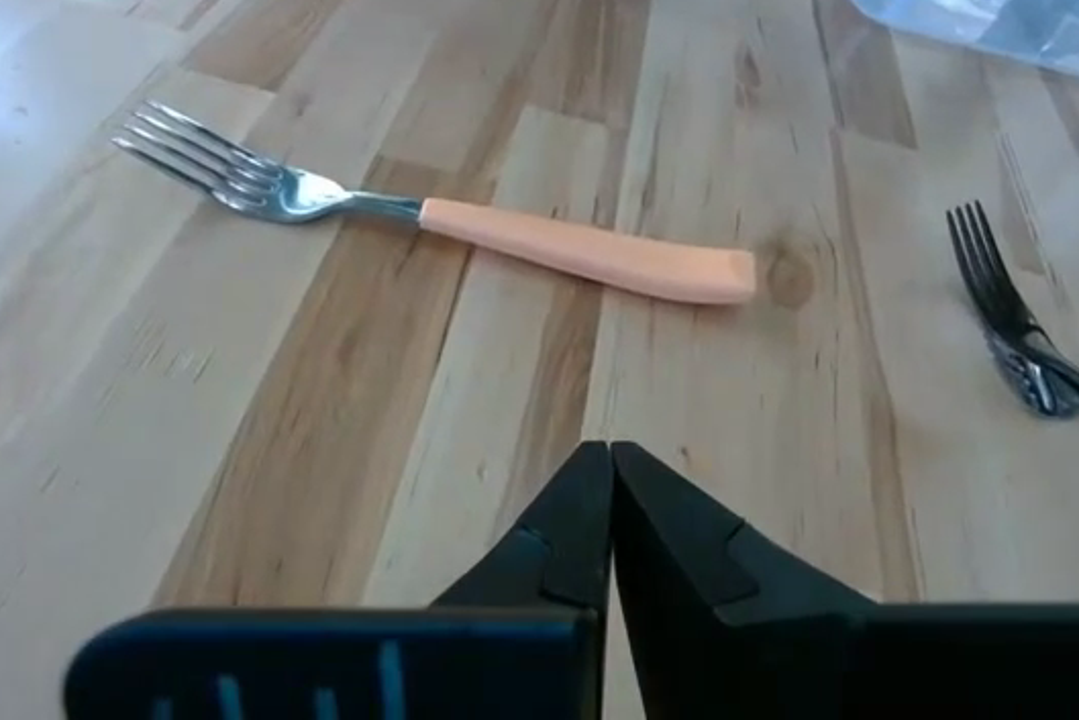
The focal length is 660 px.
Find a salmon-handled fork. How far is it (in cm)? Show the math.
Position in the image: (678, 272)
Endpoints: (115, 137), (750, 298)
Span in the image = √((750 - 115)² + (298 - 137)²) = 655 px
True span ≈ 21.8 cm
Distance = focal length · true span / span in the image = 660 · 21.8 / 655 = 22.0 cm
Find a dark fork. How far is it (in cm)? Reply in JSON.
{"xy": [994, 294], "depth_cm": 24.8}
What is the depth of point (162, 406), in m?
0.17
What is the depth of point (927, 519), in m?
0.19
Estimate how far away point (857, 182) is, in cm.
27.8
